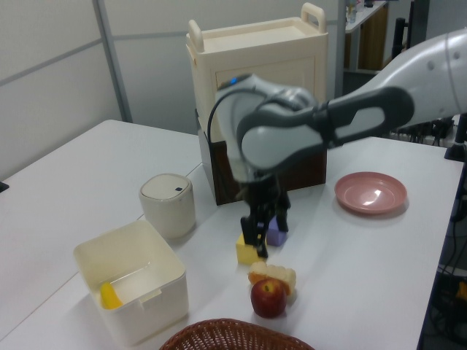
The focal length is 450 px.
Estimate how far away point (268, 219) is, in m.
0.86
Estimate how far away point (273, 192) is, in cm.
83.5
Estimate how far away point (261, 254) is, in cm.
87.0
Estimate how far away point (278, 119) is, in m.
0.65
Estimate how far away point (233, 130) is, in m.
0.77
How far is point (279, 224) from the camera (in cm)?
94.3
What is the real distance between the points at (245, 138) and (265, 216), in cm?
23.9
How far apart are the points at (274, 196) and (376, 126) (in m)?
0.29
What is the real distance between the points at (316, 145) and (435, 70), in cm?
18.0
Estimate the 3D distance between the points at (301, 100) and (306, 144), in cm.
11.4
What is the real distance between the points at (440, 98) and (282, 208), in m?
0.40
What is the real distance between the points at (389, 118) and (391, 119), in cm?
0.4
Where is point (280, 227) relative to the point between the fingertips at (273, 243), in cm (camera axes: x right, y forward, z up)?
1.7, 2.9, 2.8
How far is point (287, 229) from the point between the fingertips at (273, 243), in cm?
4.5
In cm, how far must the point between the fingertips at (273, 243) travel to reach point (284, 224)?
4.7
